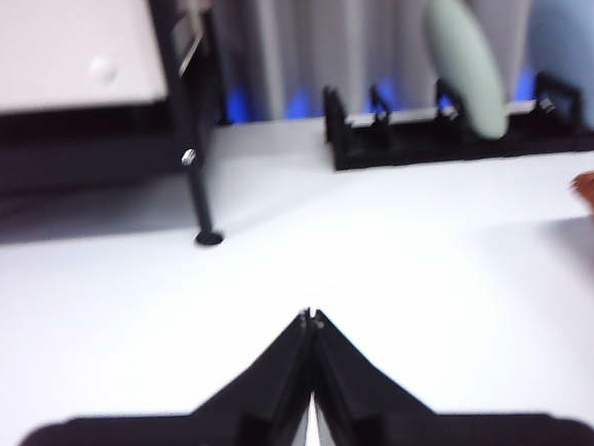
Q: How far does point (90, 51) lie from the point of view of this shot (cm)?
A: The range from the camera to point (90, 51) is 35.6 centimetres.
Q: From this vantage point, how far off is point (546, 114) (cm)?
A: The distance between the lens and point (546, 114) is 65.6 centimetres.
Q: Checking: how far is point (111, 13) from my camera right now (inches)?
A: In camera coordinates, point (111, 13) has a depth of 13.5 inches.
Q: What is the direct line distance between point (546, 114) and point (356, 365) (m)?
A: Taking depth into account, point (546, 114) and point (356, 365) are 0.685 metres apart.
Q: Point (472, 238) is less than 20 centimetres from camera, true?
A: No.
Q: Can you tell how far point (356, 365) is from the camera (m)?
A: Point (356, 365) lies at roughly 0.095 metres from the camera.
